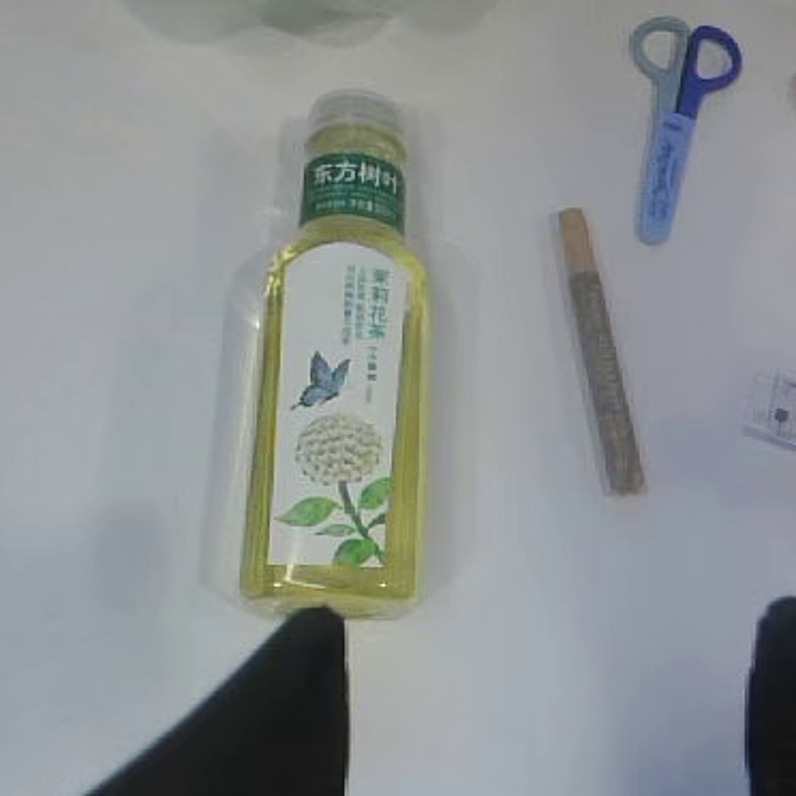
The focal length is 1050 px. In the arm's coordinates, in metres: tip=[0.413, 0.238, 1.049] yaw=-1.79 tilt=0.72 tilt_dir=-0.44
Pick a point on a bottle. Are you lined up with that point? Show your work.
Bottle: at (339, 469)
Where the gripper would land, going straight down: (391, 737)
Gap right in the picture ~ -0.026 m
Gap up in the picture ~ 0.083 m
Picture right, in the arm's axes = (cos(yaw), sin(yaw)) = (cos(-1.79), sin(-1.79)) = (-0.217, -0.976)
Picture up, in the arm's axes = (-sin(yaw), cos(yaw)) = (0.976, -0.217)
Move = gap right * picture right + gap up * picture up = -0.026 * (-0.217, -0.976) + 0.083 * (0.976, -0.217) = (0.087, 0.007) m
New position = tip + move = (0.413, 0.238) + (0.087, 0.007) = (0.500, 0.245) m
Length of the move = sqrt(0.087**2 + 0.007**2) = 0.087 m
Lined up (within 0.02 m)? 0.087 >= 0.02, so no
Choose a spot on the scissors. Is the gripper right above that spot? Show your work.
Scissors: at (681, 88)
Where the gripper would land, going straight down: (391, 737)
Gap right in the picture ~ 0.120 m
Gap up in the picture ~ 0.292 m
Picture right, in the arm's axes = (cos(yaw), sin(yaw)) = (cos(-1.79), sin(-1.79)) = (-0.217, -0.976)
Picture up, in the arm's axes = (-sin(yaw), cos(yaw)) = (0.976, -0.217)
Move = gap right * picture right + gap up * picture up = 0.120 * (-0.217, -0.976) + 0.292 * (0.976, -0.217) = (0.259, -0.180) m
New position = tip + move = (0.413, 0.238) + (0.259, -0.180) = (0.672, 0.058) m
Length of the move = sqrt(0.259**2 + (-0.180)**2) = 0.315 m
Lined up (within 0.02 m)? 0.315 >= 0.02, so no
